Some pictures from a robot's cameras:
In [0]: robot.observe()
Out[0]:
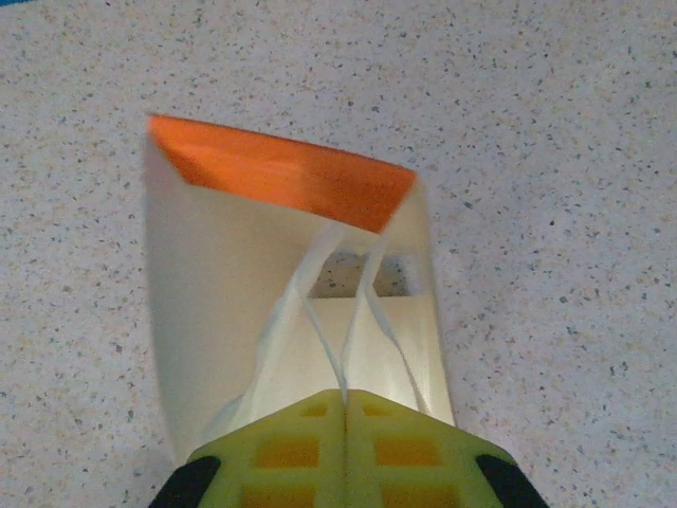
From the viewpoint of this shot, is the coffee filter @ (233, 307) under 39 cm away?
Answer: Yes.
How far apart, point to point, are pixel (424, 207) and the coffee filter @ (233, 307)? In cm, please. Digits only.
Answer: 11.1
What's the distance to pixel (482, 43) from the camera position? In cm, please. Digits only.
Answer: 24.1
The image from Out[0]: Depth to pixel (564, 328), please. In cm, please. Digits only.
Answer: 20.3
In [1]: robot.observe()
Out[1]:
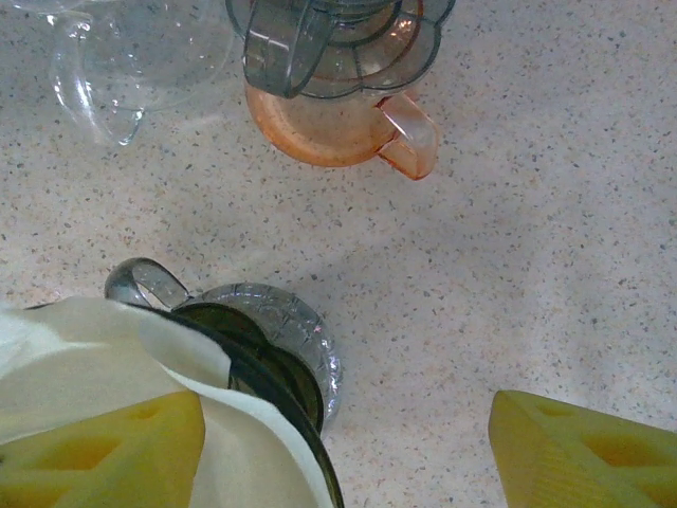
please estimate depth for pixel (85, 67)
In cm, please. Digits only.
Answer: 25.8
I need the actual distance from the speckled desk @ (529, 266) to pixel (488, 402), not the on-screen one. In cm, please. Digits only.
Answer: 9.0
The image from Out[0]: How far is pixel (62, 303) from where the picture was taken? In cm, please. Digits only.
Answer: 20.7
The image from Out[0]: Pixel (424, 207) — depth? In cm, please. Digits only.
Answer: 21.7
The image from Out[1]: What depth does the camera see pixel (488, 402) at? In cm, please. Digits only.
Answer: 25.8
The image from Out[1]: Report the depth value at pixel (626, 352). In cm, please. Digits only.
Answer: 26.4
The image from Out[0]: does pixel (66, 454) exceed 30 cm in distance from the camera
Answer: No.
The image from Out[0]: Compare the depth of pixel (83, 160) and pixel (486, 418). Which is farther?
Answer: pixel (83, 160)
